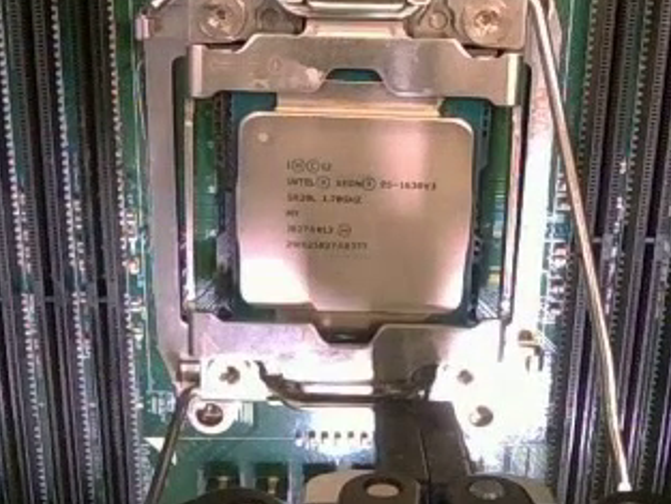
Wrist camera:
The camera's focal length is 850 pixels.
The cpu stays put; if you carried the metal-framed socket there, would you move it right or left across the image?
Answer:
Right.
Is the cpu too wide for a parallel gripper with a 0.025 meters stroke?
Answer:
Yes.
